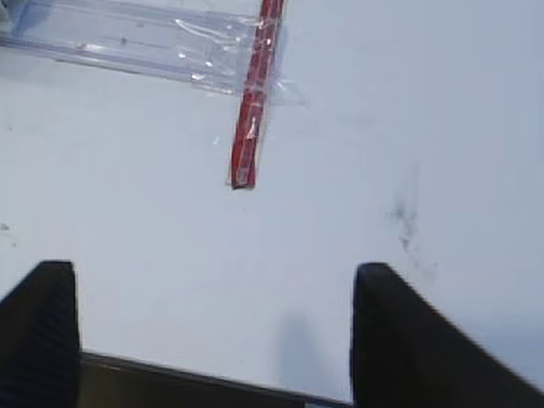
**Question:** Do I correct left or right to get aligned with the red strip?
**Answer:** right

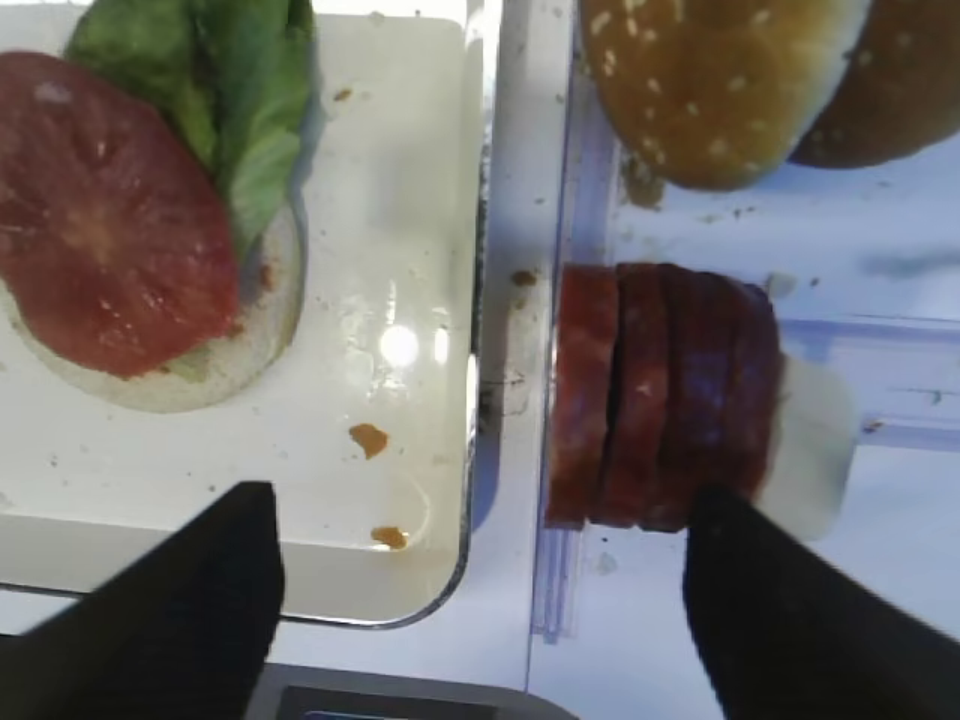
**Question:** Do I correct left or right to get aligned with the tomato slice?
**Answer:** left

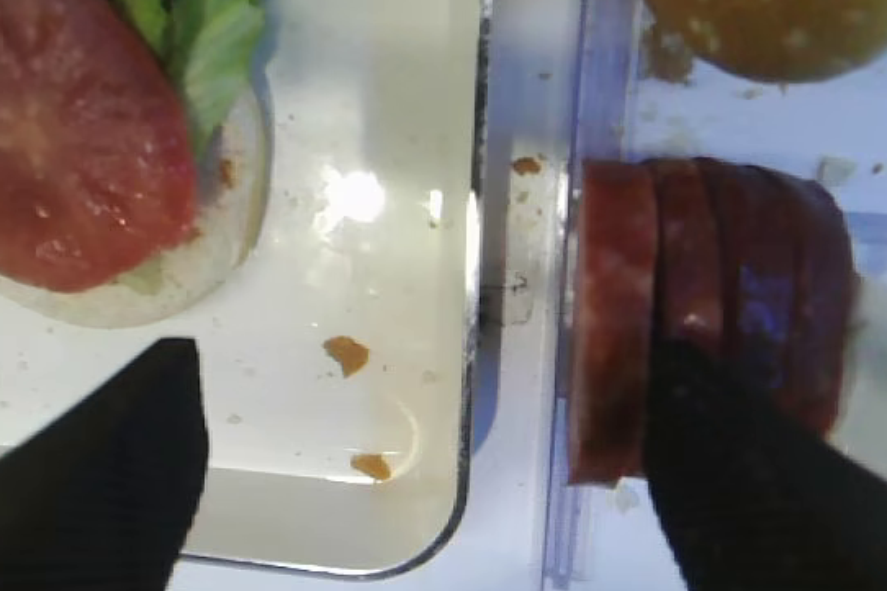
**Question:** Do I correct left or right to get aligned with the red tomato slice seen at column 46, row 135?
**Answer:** left

